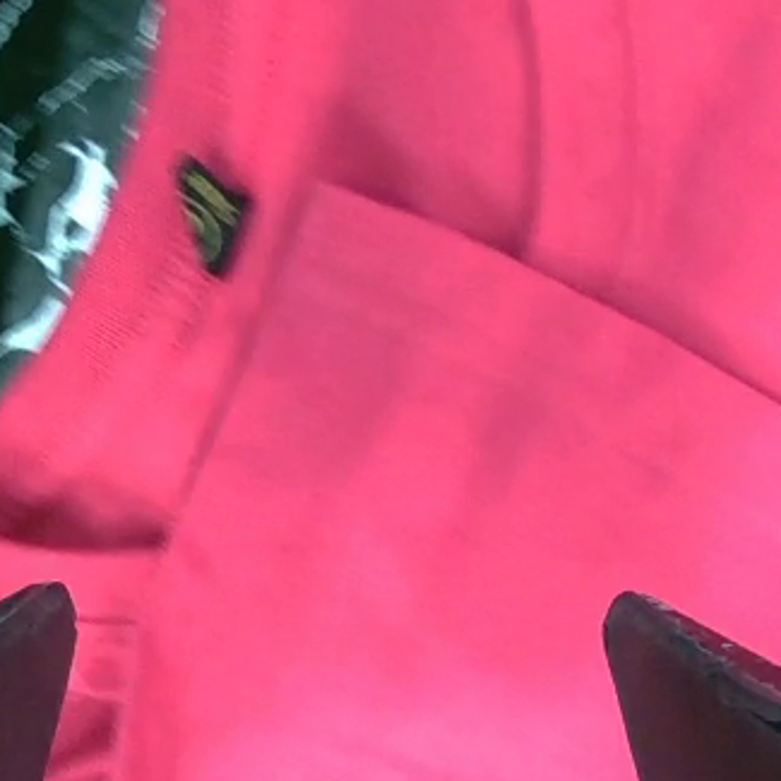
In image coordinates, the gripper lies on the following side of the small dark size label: right.
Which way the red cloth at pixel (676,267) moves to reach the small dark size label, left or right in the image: left.
